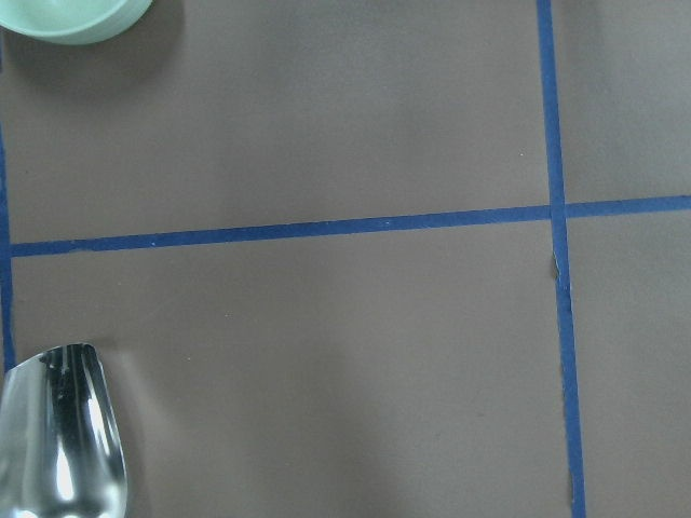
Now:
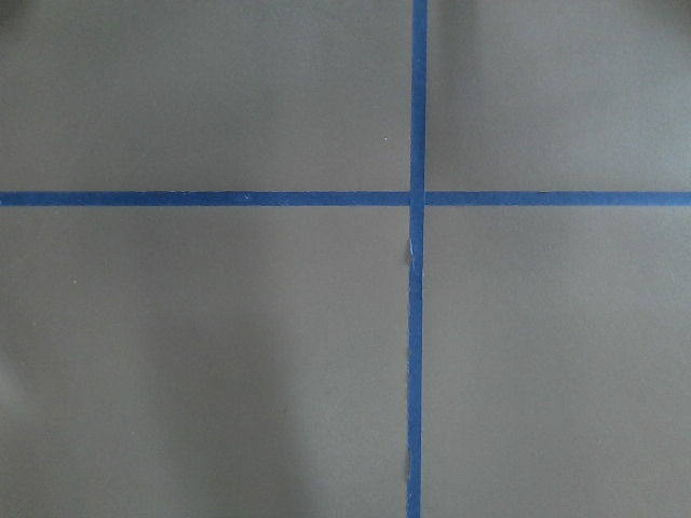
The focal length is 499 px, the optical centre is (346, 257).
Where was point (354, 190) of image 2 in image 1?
[493, 208]
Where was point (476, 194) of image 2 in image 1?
[619, 203]
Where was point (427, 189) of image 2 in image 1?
[567, 201]
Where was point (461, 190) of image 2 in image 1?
[603, 199]
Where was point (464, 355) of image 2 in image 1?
[621, 369]
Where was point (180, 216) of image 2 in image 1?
[324, 245]
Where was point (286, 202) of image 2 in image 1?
[426, 224]
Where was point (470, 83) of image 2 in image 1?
[602, 94]
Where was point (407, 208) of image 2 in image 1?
[548, 222]
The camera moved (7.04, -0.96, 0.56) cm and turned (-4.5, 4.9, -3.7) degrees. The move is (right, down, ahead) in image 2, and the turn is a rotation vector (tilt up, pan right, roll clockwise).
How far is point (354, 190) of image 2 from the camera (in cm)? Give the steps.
Match in image 1: (493, 208)
Lens distortion: small
With the camera's turn undone = (493, 208) rotated by (4.5, -4.9, 3.7) degrees = (453, 178)
Shift in x = 453 - 354 = 99 px
Pixels from centre = 453 - 346 = 107 px
Depth = (focal length * move right - pixels from centre * move ahead) / shift = (499 * 7.04 - 107 * 0.56) / 99 = (3512.96 - 59.92) / 99 = 3453.04 / 99 = 34.9 cm
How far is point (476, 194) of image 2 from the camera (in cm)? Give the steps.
Match in image 1: (619, 203)
Lens distortion: small
With the camera's turn undone = (619, 203) rotated by (4.5, -4.9, 3.7) degrees = (572, 182)
Shift in x = 572 - 476 = 96 px
Pixels from centre = 572 - 346 = 226 px
Depth = (focal length * move right - pixels from centre * move ahead) / shift = (499 * 7.04 - 226 * 0.56) / 96 = (3512.96 - 126.56) / 96 = 3386.4 / 96 = 35.3 cm
